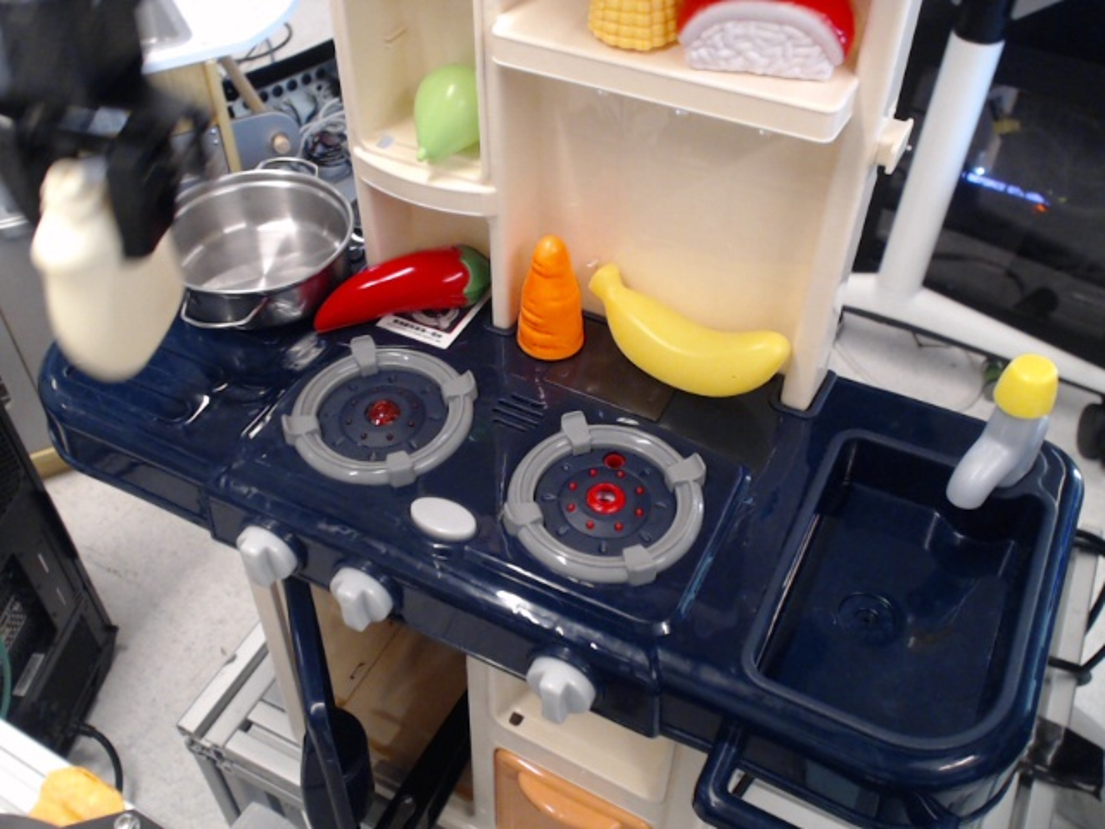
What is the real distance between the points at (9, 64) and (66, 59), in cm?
2.2
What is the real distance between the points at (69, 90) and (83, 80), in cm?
0.6
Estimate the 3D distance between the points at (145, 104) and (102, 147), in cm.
3.0
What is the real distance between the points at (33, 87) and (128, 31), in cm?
3.8
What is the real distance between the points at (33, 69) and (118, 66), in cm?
2.8
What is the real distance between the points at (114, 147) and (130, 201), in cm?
2.1
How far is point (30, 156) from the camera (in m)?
0.380
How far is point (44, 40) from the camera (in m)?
0.329
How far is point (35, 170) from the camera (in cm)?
38.3
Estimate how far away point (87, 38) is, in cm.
33.5
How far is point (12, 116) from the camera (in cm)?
36.1
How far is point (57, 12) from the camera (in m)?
0.320
